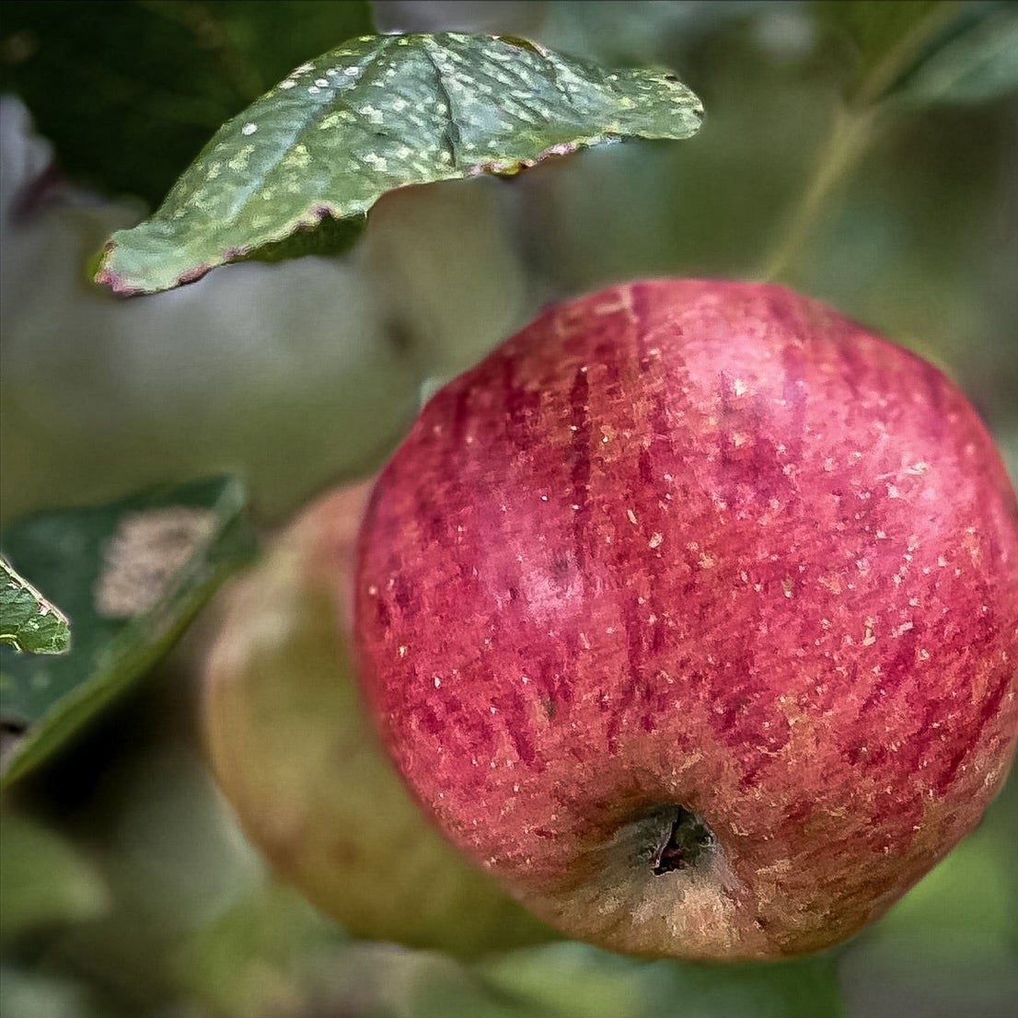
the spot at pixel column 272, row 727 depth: 29.2 centimetres
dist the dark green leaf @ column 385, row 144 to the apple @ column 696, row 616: 5.4 centimetres
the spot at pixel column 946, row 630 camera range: 22.6 centimetres
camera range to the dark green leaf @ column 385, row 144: 20.5 centimetres
